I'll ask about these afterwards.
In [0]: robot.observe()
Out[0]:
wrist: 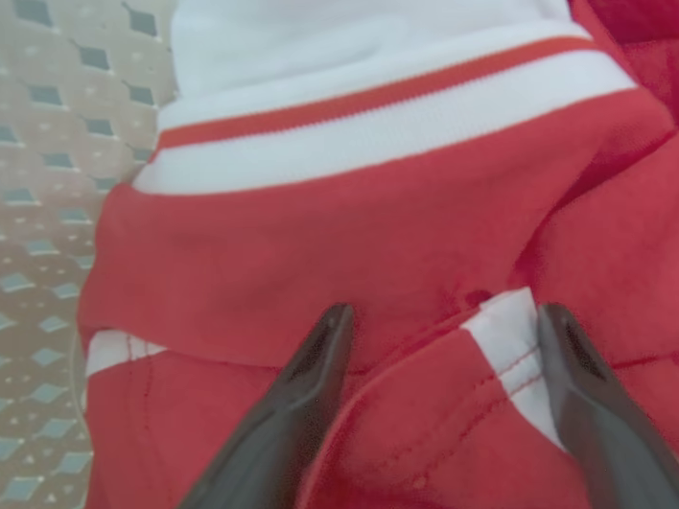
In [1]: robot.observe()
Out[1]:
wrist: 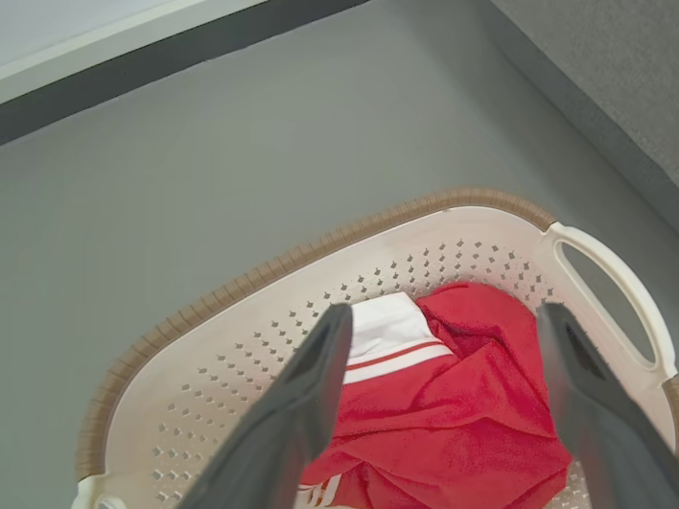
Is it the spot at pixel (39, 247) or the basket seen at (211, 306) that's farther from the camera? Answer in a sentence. Looking at the spot at pixel (39, 247) and the basket seen at (211, 306), the one further back is the spot at pixel (39, 247).
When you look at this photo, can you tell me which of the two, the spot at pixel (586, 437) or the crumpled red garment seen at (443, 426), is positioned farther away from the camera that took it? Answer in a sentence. Of the spot at pixel (586, 437) and the crumpled red garment seen at (443, 426), the one sitting further away is the crumpled red garment seen at (443, 426).
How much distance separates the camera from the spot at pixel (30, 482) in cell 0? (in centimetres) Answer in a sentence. The depth of the spot at pixel (30, 482) in cell 0 is 13.6 centimeters.
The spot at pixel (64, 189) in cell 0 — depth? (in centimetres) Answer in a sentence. From the lens, the spot at pixel (64, 189) in cell 0 is about 14.1 centimeters away.
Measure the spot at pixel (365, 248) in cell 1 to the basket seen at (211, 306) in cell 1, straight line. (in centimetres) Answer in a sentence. The distance of the spot at pixel (365, 248) in cell 1 from the basket seen at (211, 306) in cell 1 is about 9.6 centimeters.
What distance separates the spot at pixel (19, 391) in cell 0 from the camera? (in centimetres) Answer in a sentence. The camera's distance to the spot at pixel (19, 391) in cell 0 comes out to 14.3 centimeters.
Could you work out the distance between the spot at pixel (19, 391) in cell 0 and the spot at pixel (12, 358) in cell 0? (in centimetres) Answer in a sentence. The segment joining the spot at pixel (19, 391) in cell 0 and the spot at pixel (12, 358) in cell 0 has a length of 1.0 centimeters.
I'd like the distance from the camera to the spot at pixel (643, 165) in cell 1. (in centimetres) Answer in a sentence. Looking through the camera, the spot at pixel (643, 165) in cell 1 is about 34.9 centimeters away.
